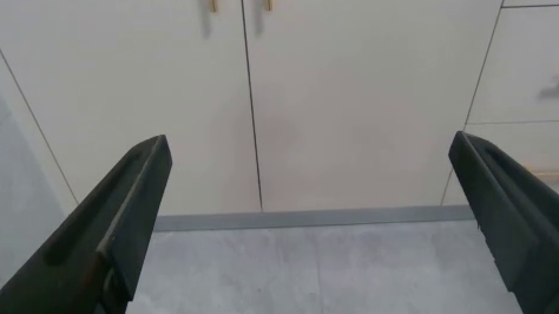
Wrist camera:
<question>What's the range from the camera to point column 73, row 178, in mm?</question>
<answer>Approximately 791 mm</answer>
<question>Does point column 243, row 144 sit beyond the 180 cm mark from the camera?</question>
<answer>Nope</answer>
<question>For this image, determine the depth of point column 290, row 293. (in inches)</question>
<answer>Approximately 33.2 in</answer>
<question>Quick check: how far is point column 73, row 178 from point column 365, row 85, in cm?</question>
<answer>Approximately 61.5 cm</answer>
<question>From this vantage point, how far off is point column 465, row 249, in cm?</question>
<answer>Approximately 90.9 cm</answer>
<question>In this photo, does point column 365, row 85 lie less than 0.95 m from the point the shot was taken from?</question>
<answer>Yep</answer>
